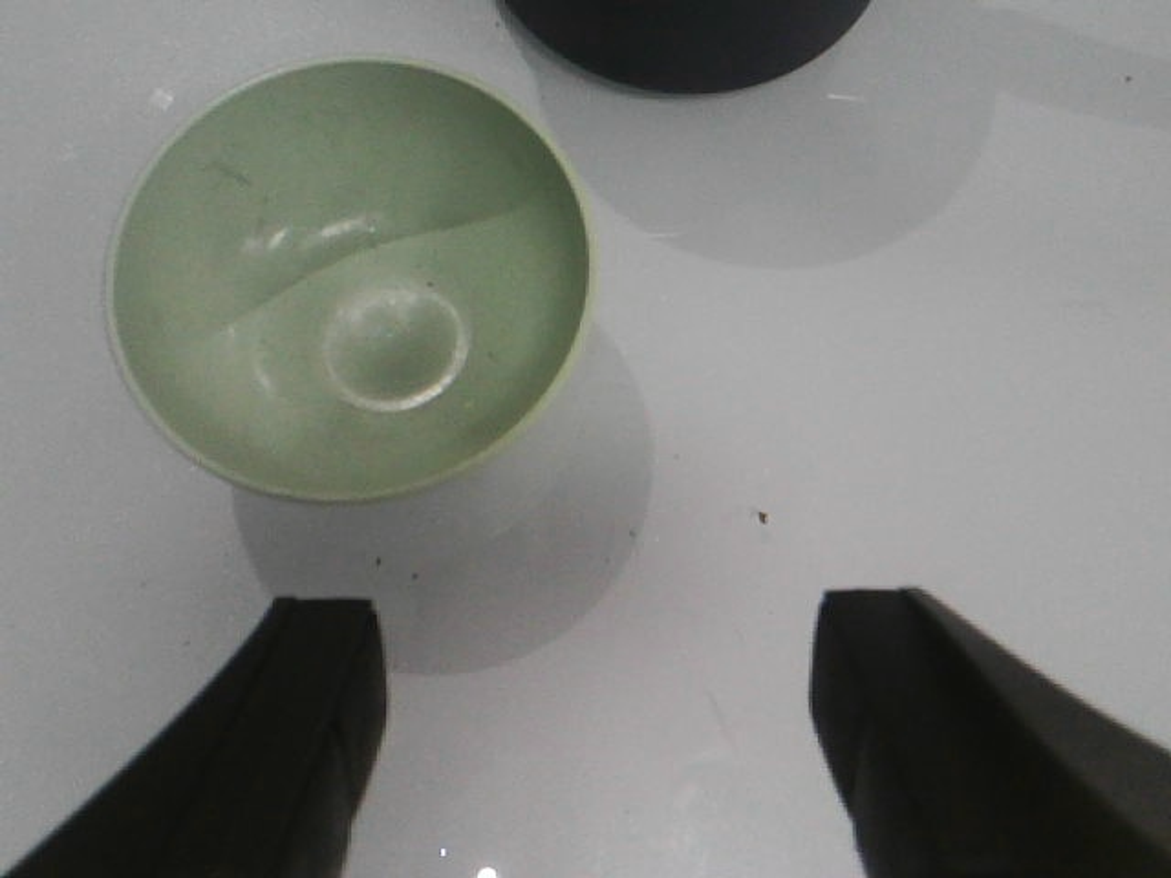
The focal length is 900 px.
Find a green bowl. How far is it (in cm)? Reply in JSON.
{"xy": [352, 260], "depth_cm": 31.9}
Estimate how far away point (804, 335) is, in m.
0.317
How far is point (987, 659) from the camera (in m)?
0.089
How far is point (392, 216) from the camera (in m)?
0.322
